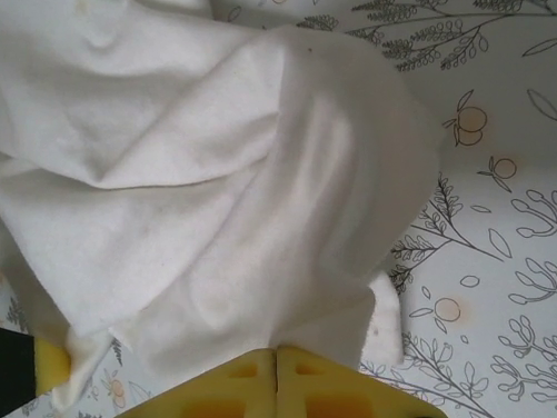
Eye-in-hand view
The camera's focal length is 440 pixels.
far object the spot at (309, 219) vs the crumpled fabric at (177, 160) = The crumpled fabric at (177, 160).
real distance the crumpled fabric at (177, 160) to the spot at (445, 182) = 0.100 meters.
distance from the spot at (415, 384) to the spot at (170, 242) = 0.110 meters.
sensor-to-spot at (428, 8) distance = 0.156 meters.
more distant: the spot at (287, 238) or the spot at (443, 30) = The spot at (443, 30).
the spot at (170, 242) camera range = 0.170 meters.
